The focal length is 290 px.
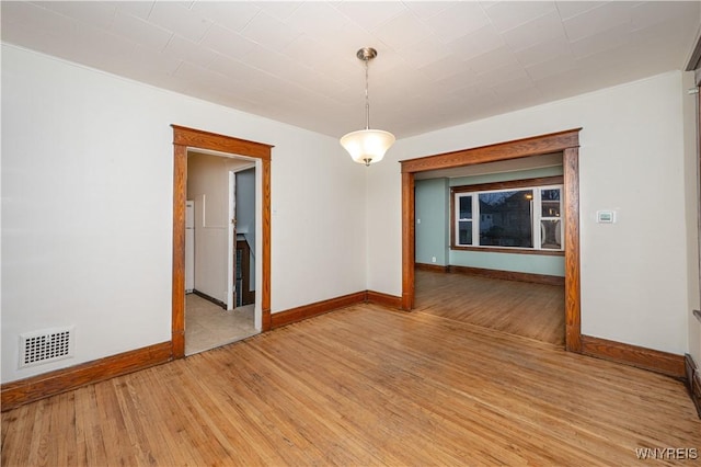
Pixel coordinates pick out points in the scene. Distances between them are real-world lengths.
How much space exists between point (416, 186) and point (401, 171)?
154 inches

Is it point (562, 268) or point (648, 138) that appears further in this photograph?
point (562, 268)

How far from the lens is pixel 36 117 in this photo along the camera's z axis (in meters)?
2.25

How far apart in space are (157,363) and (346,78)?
3269 mm

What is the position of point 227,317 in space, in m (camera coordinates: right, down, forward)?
(-1.80, 1.22, 4.17)

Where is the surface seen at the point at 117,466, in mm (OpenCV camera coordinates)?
(-1298, 1298, 1595)

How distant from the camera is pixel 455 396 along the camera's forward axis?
226cm

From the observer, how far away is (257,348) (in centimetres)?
318

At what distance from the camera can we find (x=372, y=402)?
7.18ft

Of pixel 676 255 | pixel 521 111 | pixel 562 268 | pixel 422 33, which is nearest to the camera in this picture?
pixel 422 33

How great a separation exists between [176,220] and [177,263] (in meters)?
0.44

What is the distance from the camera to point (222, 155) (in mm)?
3396

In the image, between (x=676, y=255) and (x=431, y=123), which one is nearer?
(x=676, y=255)

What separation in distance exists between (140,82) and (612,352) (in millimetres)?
5291

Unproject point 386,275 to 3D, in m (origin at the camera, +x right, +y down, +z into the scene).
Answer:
(0.60, 0.71, 4.80)

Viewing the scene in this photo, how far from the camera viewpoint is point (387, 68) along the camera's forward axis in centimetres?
248

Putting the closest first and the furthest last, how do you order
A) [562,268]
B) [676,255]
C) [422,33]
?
[422,33] < [676,255] < [562,268]

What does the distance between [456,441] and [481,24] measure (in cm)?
274

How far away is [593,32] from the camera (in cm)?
204

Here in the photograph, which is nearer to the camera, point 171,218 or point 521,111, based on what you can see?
point 171,218

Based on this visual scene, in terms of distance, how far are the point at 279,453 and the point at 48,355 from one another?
82.9 inches

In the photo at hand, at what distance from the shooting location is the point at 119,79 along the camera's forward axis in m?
2.62

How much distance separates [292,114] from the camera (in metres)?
3.54
